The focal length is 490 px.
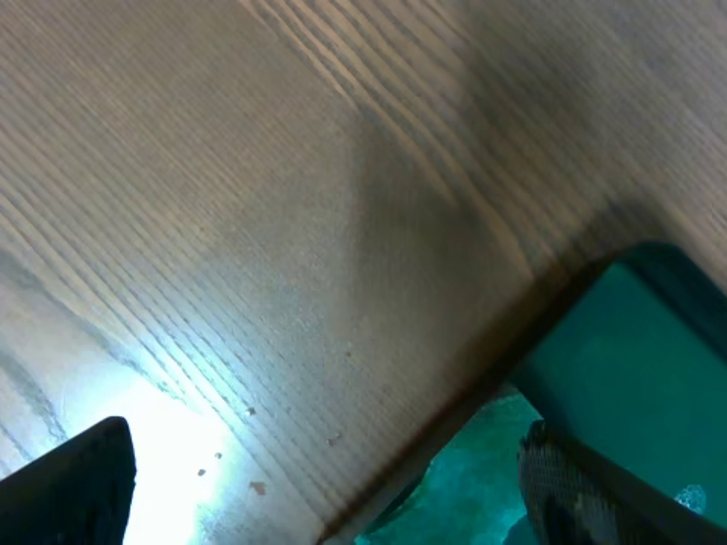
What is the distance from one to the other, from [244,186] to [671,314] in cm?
25.4

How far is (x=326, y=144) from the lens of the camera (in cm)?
27.6

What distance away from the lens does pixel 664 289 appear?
29.0 centimetres

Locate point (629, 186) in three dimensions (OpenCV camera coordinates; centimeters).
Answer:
(15.3, -5.0, 29.5)

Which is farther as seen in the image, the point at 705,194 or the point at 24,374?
the point at 705,194

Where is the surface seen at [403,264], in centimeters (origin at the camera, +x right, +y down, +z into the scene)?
(2.2, -0.5, 27.9)

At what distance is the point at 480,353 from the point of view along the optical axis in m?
0.282

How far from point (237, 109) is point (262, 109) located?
0.014 meters

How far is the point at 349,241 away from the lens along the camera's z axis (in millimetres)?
276

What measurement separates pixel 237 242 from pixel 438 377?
0.135 metres

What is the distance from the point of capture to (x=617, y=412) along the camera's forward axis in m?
0.289

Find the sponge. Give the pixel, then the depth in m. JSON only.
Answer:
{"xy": [476, 470], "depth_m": 0.252}

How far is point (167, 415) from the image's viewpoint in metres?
0.261

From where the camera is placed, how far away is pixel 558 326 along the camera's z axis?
0.285 meters

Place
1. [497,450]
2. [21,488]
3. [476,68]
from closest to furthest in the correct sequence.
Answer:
[21,488] < [497,450] < [476,68]

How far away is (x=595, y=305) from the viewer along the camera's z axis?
0.288 meters

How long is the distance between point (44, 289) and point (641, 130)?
1.151 ft

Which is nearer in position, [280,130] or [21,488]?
[21,488]
